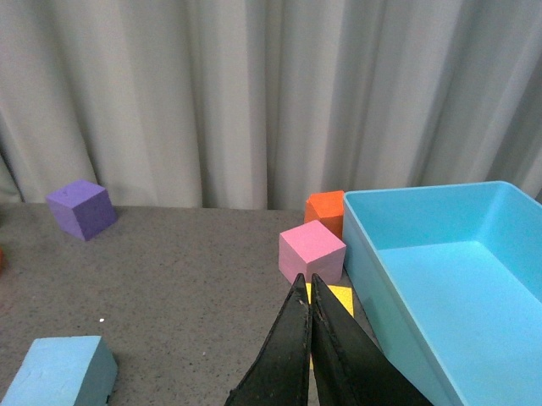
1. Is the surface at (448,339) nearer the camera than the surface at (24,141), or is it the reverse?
the surface at (448,339)
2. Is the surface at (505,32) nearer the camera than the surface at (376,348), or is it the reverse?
the surface at (376,348)
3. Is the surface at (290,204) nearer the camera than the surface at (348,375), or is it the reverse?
the surface at (348,375)
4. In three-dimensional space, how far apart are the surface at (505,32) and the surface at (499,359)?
15.9 inches
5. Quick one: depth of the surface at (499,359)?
13.3 inches
